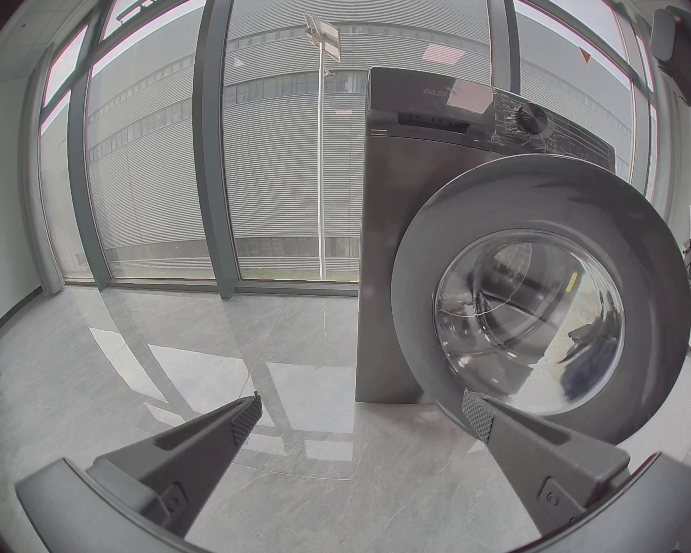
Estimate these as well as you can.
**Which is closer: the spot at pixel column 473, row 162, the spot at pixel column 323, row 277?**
The spot at pixel column 473, row 162.

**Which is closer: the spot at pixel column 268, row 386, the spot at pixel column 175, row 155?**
The spot at pixel column 268, row 386.

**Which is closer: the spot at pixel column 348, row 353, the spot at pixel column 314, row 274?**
The spot at pixel column 348, row 353.

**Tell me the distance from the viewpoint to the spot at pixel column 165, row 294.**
About 1253 mm.

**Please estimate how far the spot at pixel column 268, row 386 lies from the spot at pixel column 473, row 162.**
About 847 mm.

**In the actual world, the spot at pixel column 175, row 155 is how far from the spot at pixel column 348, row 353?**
About 1416 mm.

